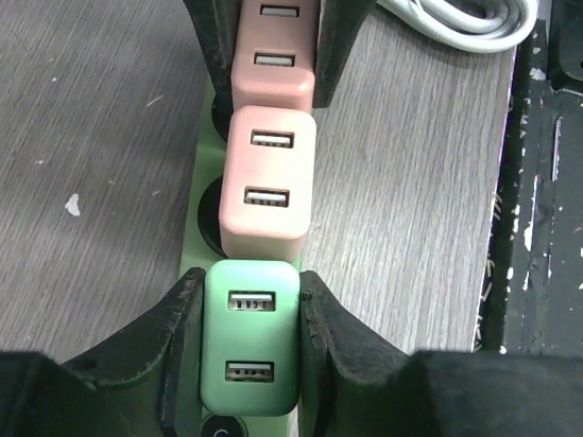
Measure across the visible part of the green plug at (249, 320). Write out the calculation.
Physical size ≈ 3.9 cm
Opposite edges: (249, 416), (250, 260)
Size in pixels = √((250 - 249)² + (416 - 260)²) = 156 px
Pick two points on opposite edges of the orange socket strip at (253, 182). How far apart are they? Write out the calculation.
Physical size ≈ 2.5 cm
Opposite edges: (223, 180), (311, 186)
Size in pixels = √((311 - 223)² + (186 - 180)²) = 88 px
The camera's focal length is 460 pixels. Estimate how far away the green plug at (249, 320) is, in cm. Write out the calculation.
Depth = focal length · physical size / size in pixels = 460 · 3.9 / 156 = 11.5 cm
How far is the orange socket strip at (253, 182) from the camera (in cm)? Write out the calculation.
Depth = focal length · physical size / size in pixels = 460 · 2.5 / 88 = 13.1 cm
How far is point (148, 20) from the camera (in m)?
0.240
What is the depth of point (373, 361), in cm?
7.6
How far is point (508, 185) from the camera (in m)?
0.230
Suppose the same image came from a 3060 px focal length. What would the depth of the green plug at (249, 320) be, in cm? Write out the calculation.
Depth = focal length · physical size / size in pixels = 3060 · 3.9 / 156 = 76.5 cm
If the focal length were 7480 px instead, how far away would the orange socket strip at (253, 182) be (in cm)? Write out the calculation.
Depth = focal length · physical size / size in pixels = 7480 · 2.5 / 88 = 212.5 cm
